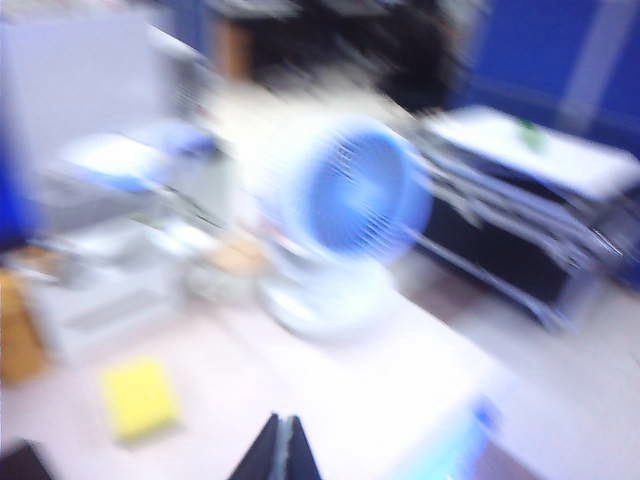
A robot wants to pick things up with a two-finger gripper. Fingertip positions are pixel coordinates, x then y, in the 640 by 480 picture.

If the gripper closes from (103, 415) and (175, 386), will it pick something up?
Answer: Yes

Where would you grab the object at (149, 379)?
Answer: [[103, 420], [178, 391]]

